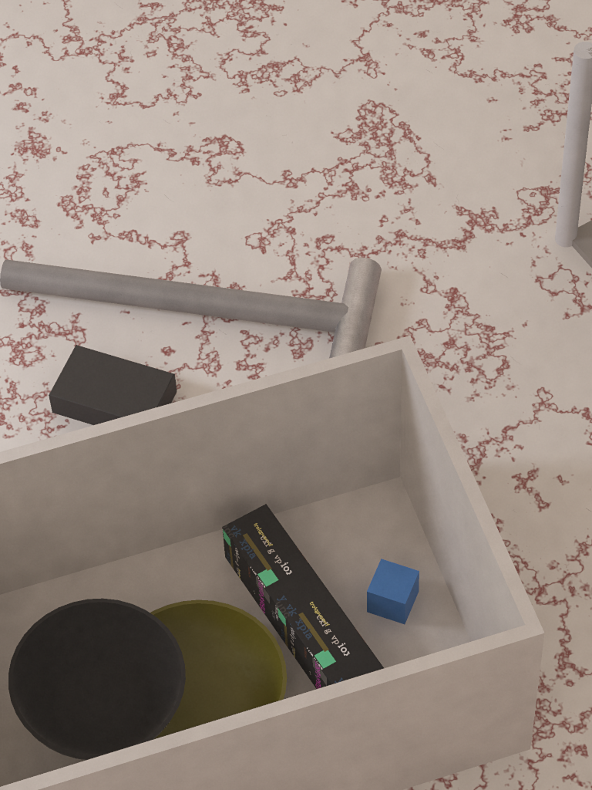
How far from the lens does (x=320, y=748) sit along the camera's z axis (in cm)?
150.2

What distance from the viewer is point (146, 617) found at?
1594mm

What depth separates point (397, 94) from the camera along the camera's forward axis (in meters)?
1.986

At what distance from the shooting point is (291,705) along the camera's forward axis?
1448mm

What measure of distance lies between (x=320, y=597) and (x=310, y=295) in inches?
12.63

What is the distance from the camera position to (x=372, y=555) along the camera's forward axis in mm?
1707

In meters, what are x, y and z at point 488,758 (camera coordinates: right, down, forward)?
(0.138, 0.260, 1.602)

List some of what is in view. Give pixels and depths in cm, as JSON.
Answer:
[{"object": "hammer", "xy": [213, 298], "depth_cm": 182.9}, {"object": "block", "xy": [392, 591], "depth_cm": 165.3}]

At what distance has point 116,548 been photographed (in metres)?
1.698

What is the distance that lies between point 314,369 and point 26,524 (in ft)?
0.790

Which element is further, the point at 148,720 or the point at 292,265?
the point at 292,265

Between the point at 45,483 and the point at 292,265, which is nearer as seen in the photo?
the point at 45,483

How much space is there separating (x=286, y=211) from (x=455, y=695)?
556mm

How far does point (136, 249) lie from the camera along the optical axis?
189.3 cm

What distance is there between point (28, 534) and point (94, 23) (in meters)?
0.599

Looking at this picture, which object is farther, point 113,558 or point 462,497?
point 113,558

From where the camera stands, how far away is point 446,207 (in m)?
1.909

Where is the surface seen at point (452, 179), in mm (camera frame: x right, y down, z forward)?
(135, -186, 1927)
